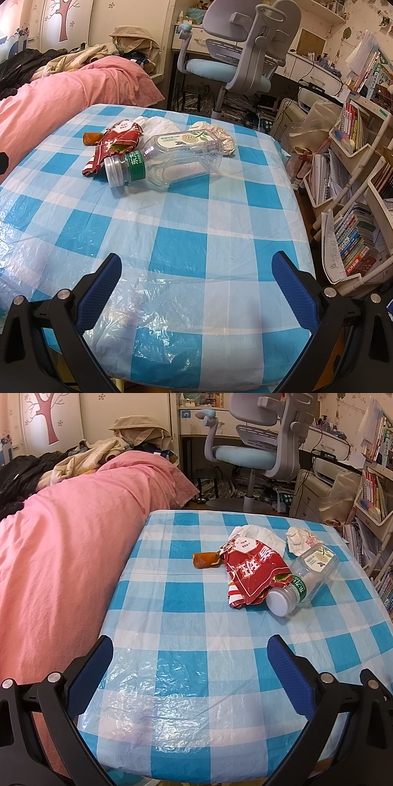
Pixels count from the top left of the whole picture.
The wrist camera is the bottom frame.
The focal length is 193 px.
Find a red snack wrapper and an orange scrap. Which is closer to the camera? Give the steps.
Red snack wrapper: at (252, 571), depth ≈ 26.0 cm
Orange scrap: at (206, 560), depth ≈ 30.2 cm
Depths: 26.0 < 30.2
Answer: red snack wrapper
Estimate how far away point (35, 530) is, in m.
0.315
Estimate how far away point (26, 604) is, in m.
0.191
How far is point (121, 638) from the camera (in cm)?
21.8
